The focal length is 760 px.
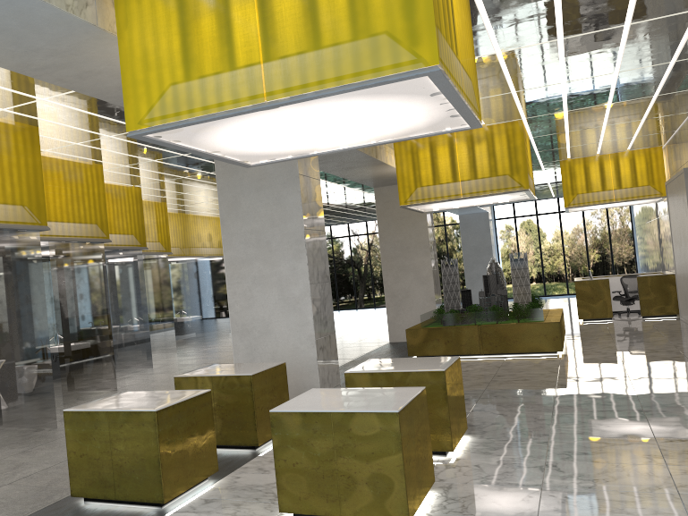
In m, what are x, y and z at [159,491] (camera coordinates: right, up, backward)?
(-2.01, -2.62, -8.32)

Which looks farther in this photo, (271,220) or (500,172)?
(500,172)

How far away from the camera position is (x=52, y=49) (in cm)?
826

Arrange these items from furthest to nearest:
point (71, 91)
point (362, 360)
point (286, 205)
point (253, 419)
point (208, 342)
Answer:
point (208, 342), point (362, 360), point (286, 205), point (71, 91), point (253, 419)

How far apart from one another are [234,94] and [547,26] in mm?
6940

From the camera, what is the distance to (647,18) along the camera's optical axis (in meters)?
13.4

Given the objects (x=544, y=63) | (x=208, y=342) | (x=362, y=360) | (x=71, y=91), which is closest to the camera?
(x=71, y=91)

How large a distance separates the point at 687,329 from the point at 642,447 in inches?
634

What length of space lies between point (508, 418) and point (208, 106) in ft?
25.9

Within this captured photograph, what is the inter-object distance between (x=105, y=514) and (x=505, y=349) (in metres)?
14.8

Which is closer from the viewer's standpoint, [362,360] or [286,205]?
[286,205]

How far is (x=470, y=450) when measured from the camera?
11.1m

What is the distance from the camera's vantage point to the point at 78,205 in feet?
58.3

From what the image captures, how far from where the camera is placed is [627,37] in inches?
565

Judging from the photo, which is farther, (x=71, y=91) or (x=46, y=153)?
(x=46, y=153)

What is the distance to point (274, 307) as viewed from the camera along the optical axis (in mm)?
14377

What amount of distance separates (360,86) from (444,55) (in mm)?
782

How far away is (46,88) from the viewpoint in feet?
37.8

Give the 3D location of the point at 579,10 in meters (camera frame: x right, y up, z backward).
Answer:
(3.15, 3.48, -12.30)

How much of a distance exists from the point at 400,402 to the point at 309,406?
89 cm

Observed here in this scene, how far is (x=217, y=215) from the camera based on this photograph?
3718 centimetres

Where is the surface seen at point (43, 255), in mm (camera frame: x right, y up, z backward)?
(-9227, 116, -22662)

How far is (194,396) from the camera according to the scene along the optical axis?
9316 millimetres
